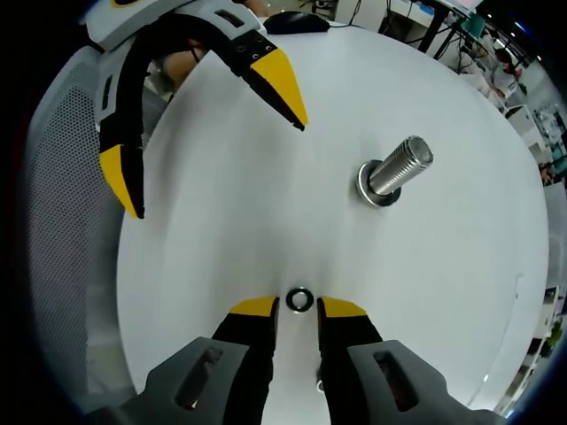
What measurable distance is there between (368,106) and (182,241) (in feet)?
0.681

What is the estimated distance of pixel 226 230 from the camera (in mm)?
129

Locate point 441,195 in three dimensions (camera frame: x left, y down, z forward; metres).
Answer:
(-0.146, -0.020, 0.136)

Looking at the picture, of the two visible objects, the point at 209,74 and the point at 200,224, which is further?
the point at 209,74

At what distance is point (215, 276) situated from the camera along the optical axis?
0.403 ft

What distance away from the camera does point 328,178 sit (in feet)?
0.450

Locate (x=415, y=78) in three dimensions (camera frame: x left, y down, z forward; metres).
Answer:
(-0.186, -0.203, 0.171)

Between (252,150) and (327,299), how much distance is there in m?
0.120

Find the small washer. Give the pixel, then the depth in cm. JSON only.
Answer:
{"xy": [299, 299], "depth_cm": 12.0}

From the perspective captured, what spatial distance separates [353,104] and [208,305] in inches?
8.56

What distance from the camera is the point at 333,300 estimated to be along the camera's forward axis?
3.79 inches

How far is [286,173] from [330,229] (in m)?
0.052

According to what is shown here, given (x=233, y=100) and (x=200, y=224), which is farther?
(x=233, y=100)

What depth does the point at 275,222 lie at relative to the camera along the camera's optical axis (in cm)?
13.1

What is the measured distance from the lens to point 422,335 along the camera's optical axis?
4.40 inches

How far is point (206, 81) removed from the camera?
16.0cm

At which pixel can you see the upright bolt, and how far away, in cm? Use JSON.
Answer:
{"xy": [395, 170], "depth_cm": 8.9}

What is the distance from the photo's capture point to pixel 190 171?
13.8 cm

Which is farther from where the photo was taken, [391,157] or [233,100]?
[233,100]
